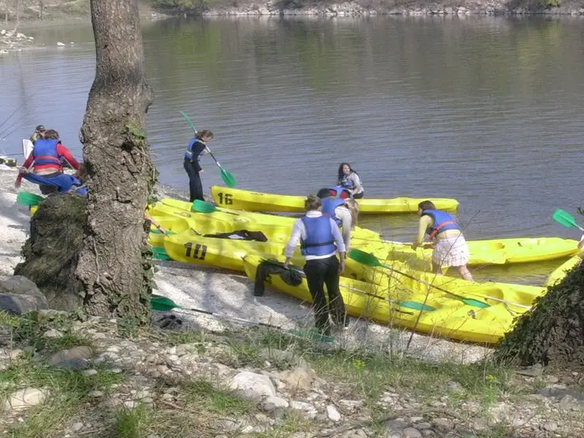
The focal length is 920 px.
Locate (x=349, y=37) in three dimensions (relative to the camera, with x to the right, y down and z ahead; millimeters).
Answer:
(3157, -10027, 50586)

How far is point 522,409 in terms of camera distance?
4.76m

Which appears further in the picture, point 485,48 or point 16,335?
point 485,48

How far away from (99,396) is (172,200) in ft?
36.0

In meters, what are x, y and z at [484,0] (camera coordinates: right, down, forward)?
(14.04, -15.94, 66.28)

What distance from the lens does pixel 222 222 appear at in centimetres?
1407

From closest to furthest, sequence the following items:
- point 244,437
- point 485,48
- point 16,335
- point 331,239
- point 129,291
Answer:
point 244,437 < point 16,335 < point 129,291 < point 331,239 < point 485,48

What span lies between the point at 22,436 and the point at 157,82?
1220 inches

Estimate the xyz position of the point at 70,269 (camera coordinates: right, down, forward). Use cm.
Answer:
(-218, 50, 925)

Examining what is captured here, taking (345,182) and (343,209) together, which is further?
(345,182)

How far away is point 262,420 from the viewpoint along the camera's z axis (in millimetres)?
4419

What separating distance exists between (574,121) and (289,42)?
2763 centimetres

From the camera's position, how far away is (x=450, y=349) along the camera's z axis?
344 inches

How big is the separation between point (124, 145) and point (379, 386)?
2.99 m

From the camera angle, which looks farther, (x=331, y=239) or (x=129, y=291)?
(x=331, y=239)

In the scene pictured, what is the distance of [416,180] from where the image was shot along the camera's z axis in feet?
62.4

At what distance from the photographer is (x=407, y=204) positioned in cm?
1636

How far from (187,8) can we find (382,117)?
56.8 meters

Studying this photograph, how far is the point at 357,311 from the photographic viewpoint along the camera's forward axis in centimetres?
1021

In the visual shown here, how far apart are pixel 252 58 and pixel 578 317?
36575mm

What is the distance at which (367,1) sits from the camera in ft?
236

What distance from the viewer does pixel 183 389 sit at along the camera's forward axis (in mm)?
4685

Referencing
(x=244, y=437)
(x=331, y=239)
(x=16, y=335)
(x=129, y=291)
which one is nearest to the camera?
(x=244, y=437)
